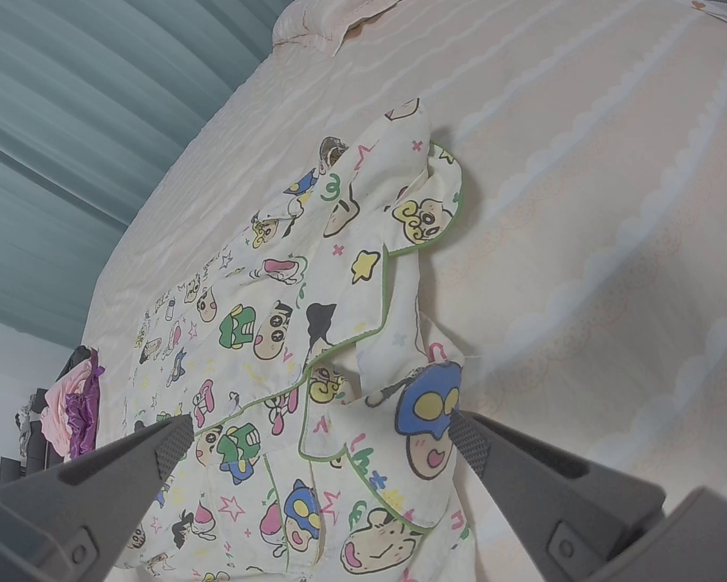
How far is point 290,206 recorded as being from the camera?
0.829 ft

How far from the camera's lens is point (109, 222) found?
3.853 ft

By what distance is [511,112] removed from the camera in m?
0.195

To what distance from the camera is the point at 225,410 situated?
0.224m

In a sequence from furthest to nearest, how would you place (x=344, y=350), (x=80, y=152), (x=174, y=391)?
(x=80, y=152)
(x=174, y=391)
(x=344, y=350)

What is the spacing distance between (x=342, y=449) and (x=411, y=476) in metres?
0.035

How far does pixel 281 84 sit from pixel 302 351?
2.061ft

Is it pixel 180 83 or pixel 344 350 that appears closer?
pixel 344 350

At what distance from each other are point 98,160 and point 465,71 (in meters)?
1.696

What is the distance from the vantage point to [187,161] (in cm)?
77.6

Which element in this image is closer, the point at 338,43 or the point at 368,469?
the point at 368,469

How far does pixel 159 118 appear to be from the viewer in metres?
0.978

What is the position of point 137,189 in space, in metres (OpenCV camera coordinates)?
(-1.250, -0.576, 1.157)

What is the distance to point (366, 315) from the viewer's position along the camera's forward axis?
16.1cm

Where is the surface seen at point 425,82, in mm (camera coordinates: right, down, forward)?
(79, -231, 264)

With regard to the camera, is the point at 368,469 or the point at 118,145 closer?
the point at 368,469

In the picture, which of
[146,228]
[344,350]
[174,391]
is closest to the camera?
[344,350]

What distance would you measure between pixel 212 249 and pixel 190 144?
905 mm

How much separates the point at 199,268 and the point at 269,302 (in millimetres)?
195

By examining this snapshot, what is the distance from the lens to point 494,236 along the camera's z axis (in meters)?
0.172

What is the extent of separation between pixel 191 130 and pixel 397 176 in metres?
1.485

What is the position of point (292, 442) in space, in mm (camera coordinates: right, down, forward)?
(-48, 110, 178)

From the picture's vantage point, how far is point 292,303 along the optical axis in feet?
0.752
